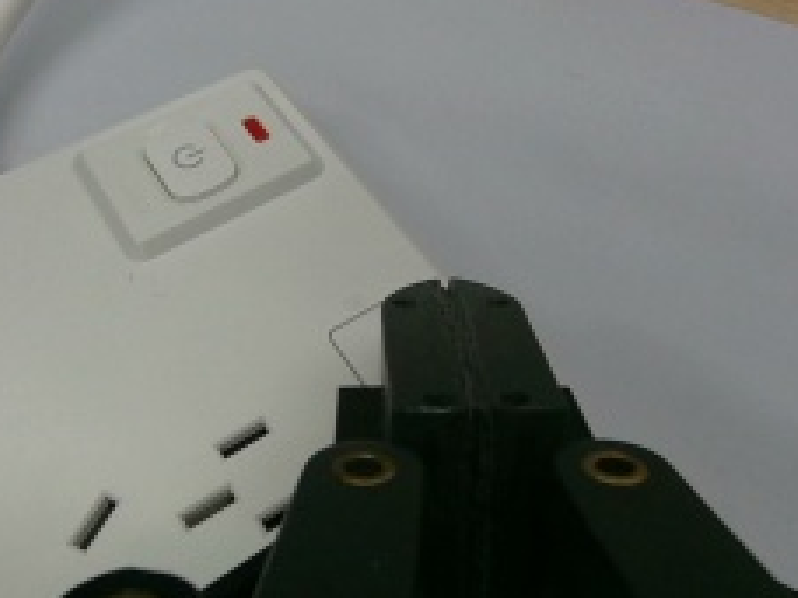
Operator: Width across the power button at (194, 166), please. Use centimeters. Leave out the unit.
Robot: 1.2
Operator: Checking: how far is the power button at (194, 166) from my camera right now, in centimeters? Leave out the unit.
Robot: 13.5
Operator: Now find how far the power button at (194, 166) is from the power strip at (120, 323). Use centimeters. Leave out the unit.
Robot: 3.2
